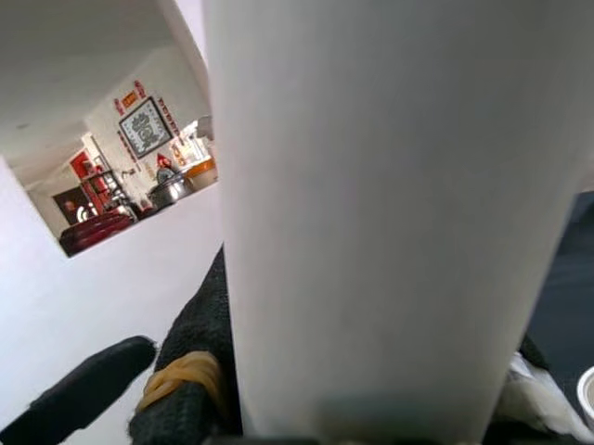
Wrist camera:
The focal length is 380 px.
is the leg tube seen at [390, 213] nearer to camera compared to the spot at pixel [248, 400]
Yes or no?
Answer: yes
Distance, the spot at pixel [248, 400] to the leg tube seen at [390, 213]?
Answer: Somewhere around 4.5 centimetres.
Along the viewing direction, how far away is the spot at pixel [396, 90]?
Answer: That's 4.4 centimetres.
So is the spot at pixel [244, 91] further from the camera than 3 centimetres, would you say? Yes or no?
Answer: yes
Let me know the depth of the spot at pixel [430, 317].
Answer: Approximately 5.5 centimetres.
